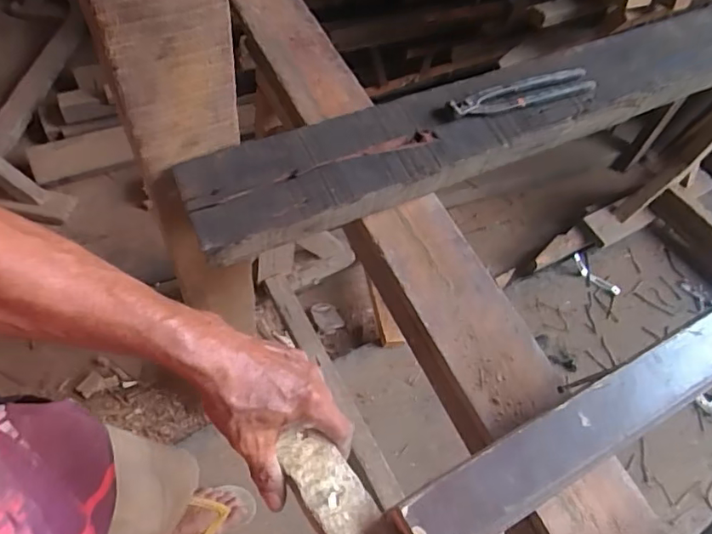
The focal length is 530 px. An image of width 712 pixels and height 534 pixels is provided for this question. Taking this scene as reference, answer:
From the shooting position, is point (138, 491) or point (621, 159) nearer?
point (138, 491)

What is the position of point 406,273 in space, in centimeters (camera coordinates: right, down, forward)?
(5.9, 0.8, 62.9)

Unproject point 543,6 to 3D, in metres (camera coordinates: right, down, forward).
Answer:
(0.423, -0.589, 1.205)

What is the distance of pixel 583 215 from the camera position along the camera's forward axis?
62.59 inches

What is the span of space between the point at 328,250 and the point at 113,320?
105.8 cm

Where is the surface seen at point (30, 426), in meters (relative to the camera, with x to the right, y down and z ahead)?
(-0.277, 0.136, 0.453)

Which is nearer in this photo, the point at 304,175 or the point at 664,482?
the point at 304,175

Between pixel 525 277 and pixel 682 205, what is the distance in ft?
1.690

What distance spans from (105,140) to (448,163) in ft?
4.060

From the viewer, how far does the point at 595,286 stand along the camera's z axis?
152.1cm

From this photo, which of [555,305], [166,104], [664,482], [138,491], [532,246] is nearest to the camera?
[166,104]

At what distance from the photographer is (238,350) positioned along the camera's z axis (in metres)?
0.401

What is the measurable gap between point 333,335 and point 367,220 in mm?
778

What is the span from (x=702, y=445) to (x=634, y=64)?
3.236 ft

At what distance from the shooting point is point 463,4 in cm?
157.8

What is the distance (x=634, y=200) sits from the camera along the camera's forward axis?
1579mm

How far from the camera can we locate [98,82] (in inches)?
62.73

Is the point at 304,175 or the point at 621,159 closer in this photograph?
the point at 304,175

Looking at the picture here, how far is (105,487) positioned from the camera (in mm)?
520

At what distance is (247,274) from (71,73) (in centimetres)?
118.4

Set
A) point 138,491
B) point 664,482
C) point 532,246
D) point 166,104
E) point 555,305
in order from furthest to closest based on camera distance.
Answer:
point 532,246, point 555,305, point 664,482, point 138,491, point 166,104

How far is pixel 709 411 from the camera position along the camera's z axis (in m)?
1.319

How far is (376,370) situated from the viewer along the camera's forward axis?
4.341 feet
